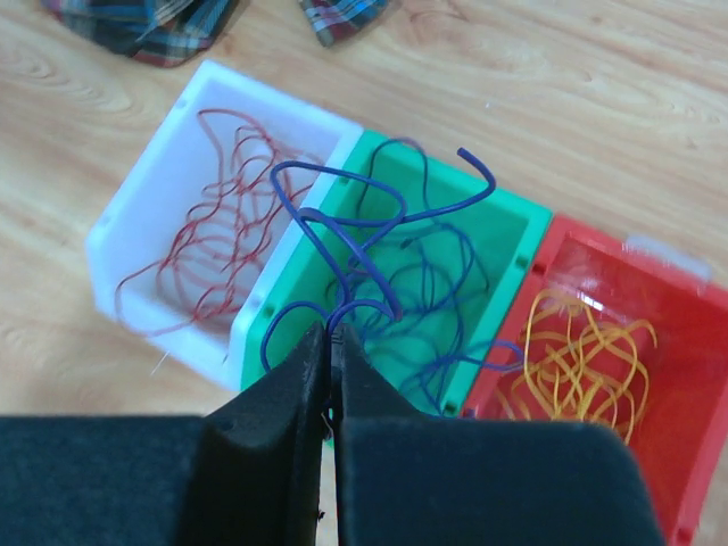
Operator: Pick the farther one: the point at <545, 162> or the point at <524, 298>.
Robot: the point at <545, 162>
Operator: Distance, the point at <524, 298> to the point at <546, 166>? (Unit: centimeters)
Robot: 14.4 centimeters
Operator: In terms of distance from the camera, does the point at <13, 74> exceed the point at <546, 166>? Answer yes or no.
Robot: yes
